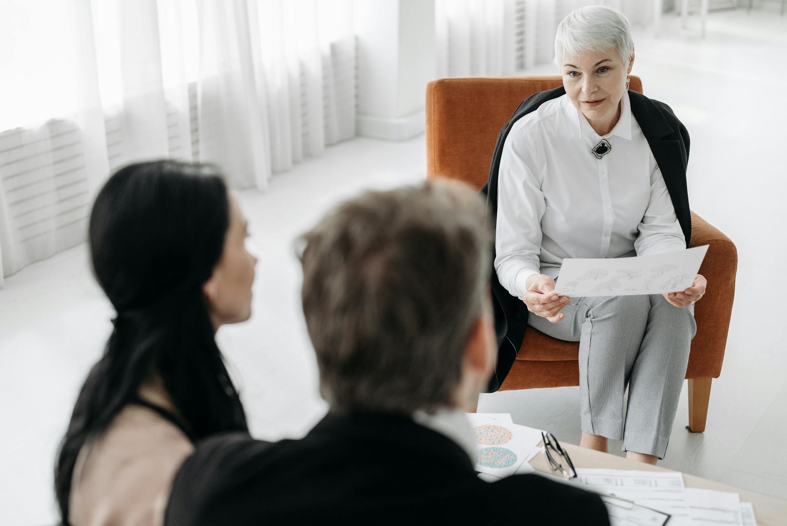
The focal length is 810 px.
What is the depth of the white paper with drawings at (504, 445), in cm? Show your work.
Endpoints: (475, 438), (541, 438)
Actual span ≈ 12.4 cm
Span in pixels = 541 - 475 = 66 px
Depth = focal length · actual span / span in pixels = 810 · 12.4 / 66 = 152.2 cm
